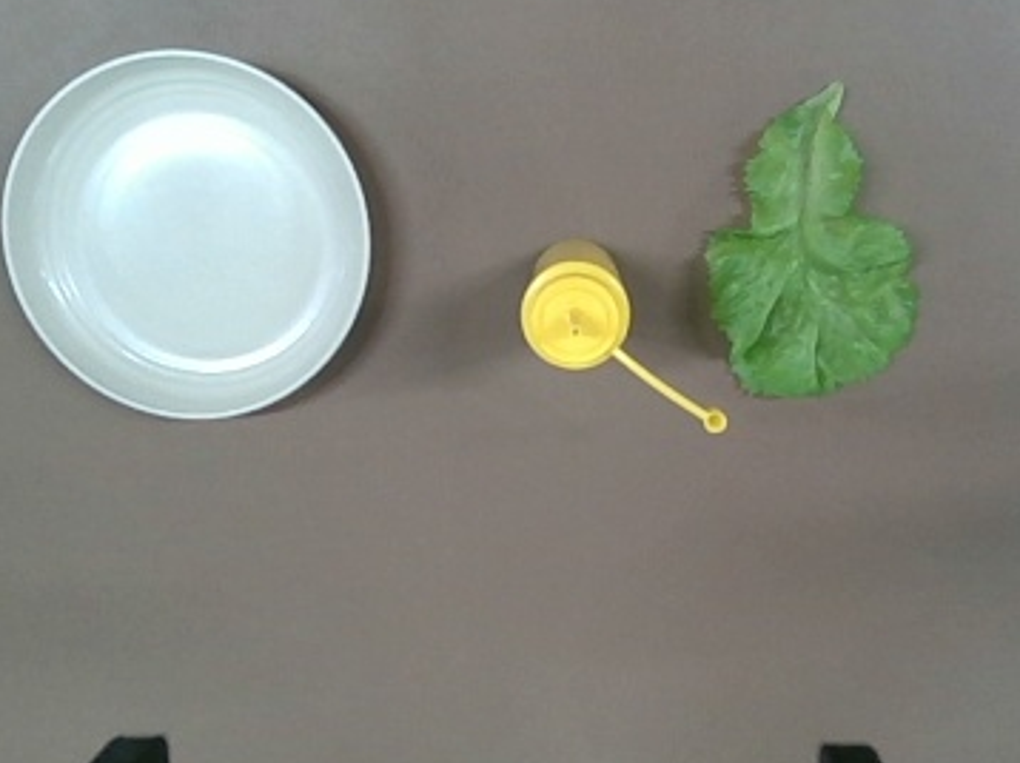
In terms of actual size, which is smaller: the cream plate near column 186, row 237 or the green lettuce leaf?
The green lettuce leaf

left or right: which way should the cream plate near column 186, row 237 move to be centred horizontally in the shot?
Right

Direction check: does moving the cream plate near column 186, row 237 to the green lettuce leaf mean going left or right in the image?
Right

